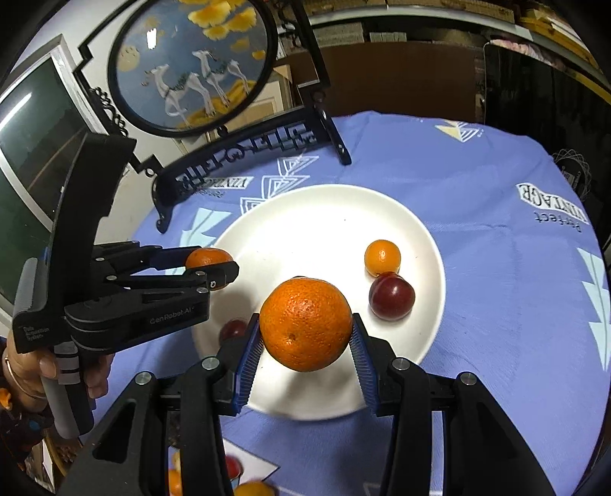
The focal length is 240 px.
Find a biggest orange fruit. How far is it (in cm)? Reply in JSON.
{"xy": [306, 316], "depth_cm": 9.7}
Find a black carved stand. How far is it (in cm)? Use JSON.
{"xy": [306, 126], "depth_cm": 37.2}
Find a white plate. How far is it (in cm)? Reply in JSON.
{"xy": [315, 231], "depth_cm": 28.1}
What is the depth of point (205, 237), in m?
0.348
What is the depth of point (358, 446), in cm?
14.6
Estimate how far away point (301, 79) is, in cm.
86.0
